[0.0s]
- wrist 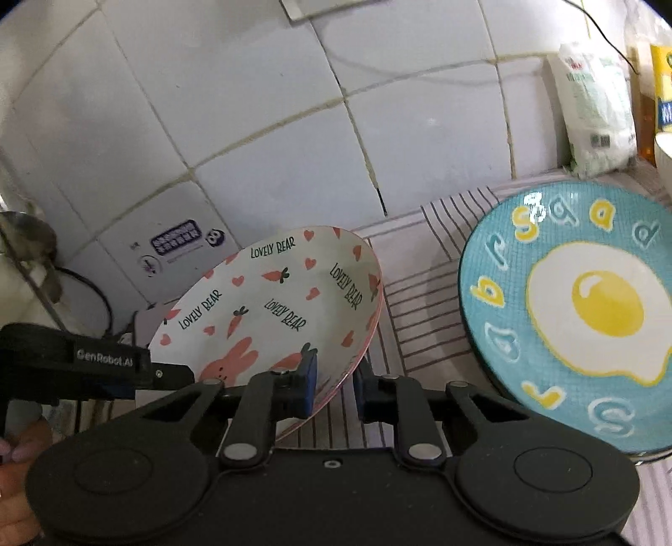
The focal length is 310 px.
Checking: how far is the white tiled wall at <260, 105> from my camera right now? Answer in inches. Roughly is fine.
10 inches
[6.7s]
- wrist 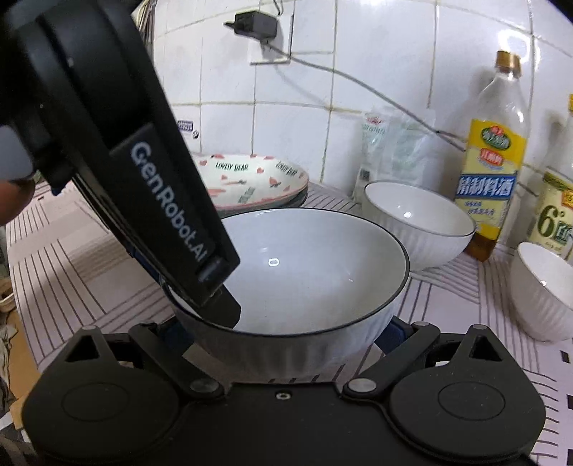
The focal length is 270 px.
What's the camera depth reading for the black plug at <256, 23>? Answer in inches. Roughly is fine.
12 inches
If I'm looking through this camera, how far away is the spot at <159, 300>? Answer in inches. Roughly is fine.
7 inches
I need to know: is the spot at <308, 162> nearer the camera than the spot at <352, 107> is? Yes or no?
no
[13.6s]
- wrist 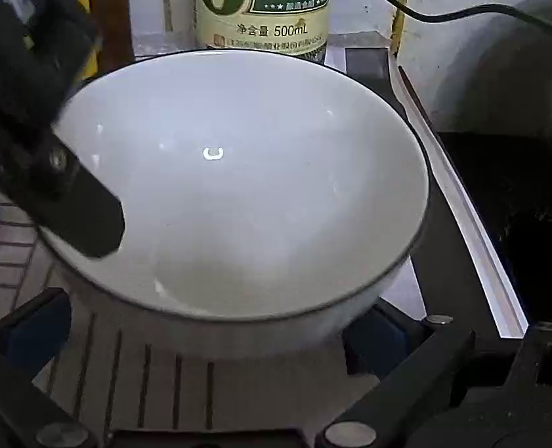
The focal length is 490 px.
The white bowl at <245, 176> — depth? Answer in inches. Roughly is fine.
7 inches
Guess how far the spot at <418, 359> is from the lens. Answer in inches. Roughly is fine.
3 inches
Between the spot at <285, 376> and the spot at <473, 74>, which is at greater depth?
the spot at <473, 74>
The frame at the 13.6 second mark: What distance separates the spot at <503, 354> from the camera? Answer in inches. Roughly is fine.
3 inches
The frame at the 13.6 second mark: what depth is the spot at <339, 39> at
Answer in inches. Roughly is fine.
11 inches
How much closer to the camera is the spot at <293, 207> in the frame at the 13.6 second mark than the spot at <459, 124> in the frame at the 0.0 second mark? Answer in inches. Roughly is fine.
4 inches
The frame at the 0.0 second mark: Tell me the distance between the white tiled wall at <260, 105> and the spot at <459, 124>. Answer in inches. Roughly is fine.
8 inches
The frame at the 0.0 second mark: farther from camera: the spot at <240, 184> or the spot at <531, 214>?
the spot at <240, 184>
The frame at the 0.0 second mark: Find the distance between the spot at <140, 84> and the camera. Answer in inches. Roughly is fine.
8 inches
